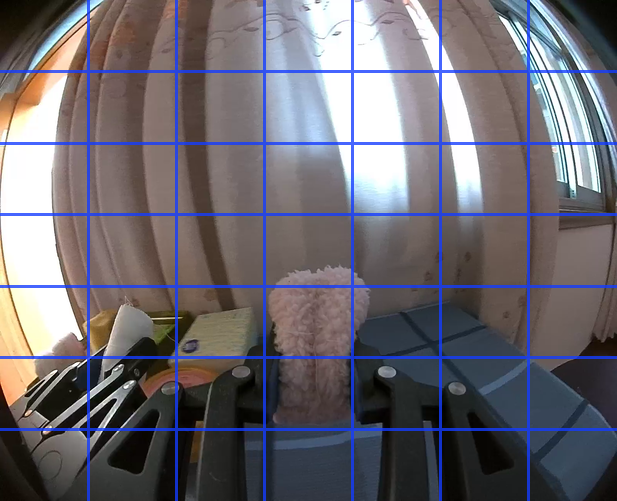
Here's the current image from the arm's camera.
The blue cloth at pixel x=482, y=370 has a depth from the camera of 19.7 centimetres.
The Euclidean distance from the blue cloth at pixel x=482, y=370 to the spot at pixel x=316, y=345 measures 23.7 centimetres.
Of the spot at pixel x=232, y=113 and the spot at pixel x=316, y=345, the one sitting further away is the spot at pixel x=232, y=113.
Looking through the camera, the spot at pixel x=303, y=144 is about 28.3 centimetres away.
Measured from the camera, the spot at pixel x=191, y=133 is 27.1 centimetres away.
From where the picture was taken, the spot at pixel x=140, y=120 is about 25.0 centimetres away.
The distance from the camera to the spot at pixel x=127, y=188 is 27.4 centimetres.
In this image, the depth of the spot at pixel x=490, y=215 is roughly 25.5 centimetres.
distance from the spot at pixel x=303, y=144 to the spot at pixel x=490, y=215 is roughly 27.2 centimetres
